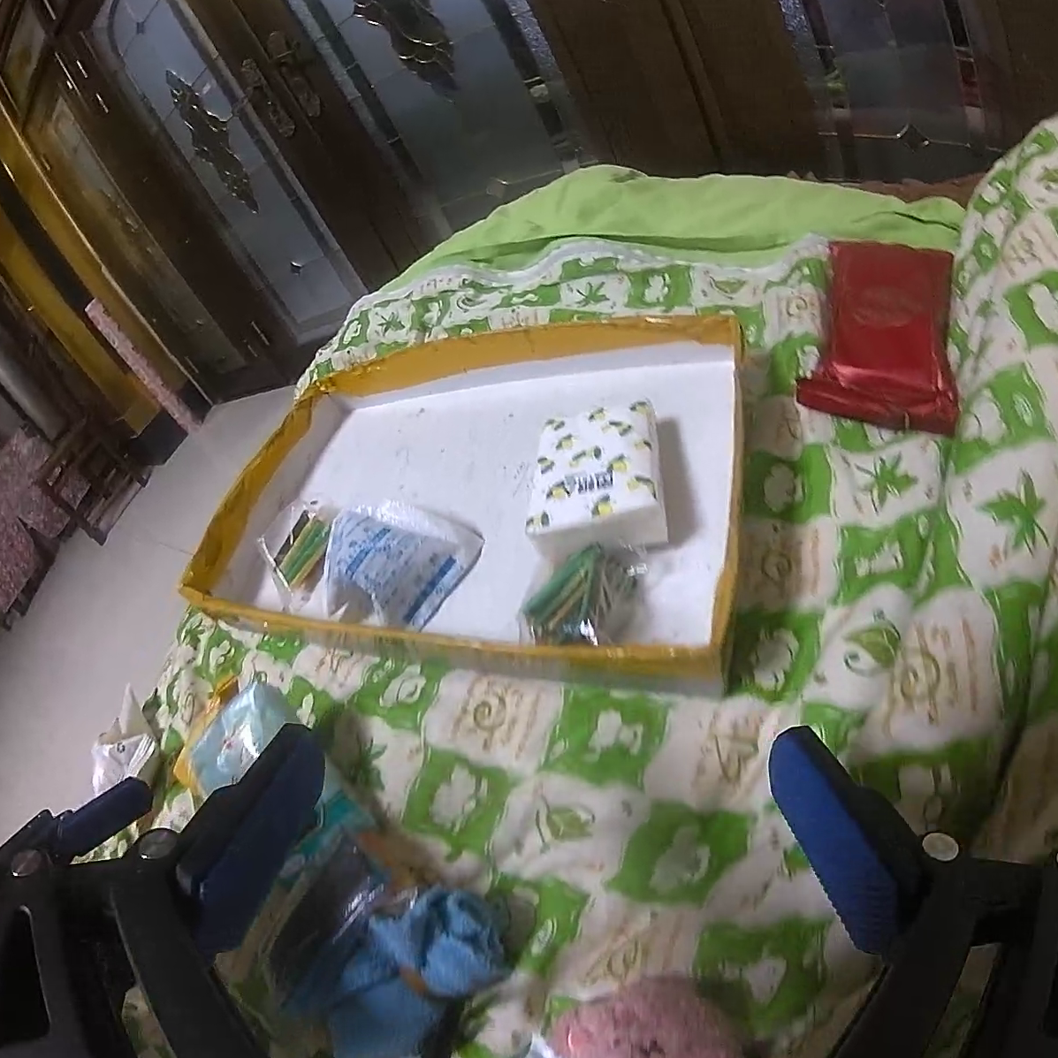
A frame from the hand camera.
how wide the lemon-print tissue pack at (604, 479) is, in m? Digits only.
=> 0.05
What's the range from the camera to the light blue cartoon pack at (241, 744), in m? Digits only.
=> 0.19
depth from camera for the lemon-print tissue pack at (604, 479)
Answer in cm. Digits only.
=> 21
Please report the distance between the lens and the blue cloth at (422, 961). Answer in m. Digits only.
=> 0.13
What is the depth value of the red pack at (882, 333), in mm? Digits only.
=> 208
